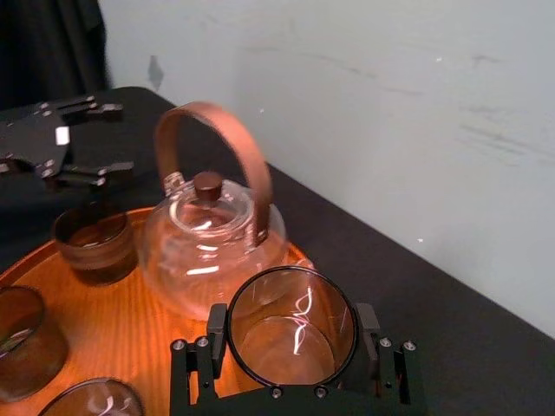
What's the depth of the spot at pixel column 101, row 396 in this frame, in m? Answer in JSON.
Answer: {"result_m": 0.227}
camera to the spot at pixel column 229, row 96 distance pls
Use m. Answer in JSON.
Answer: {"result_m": 0.591}
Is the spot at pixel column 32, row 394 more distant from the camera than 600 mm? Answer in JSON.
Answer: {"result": false}
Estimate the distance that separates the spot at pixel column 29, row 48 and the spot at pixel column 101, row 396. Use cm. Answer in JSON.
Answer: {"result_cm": 94.2}
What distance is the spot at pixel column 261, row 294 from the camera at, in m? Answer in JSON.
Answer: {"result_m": 0.199}
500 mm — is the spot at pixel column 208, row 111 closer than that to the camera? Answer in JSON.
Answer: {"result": true}
